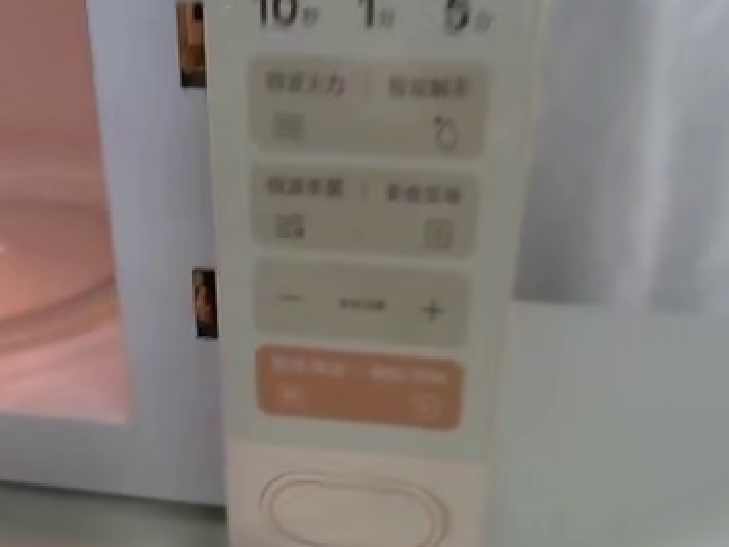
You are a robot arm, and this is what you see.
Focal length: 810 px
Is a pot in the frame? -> no
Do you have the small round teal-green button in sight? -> no
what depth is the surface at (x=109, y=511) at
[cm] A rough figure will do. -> 30
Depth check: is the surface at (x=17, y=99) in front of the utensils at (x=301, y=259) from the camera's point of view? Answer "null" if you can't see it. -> null
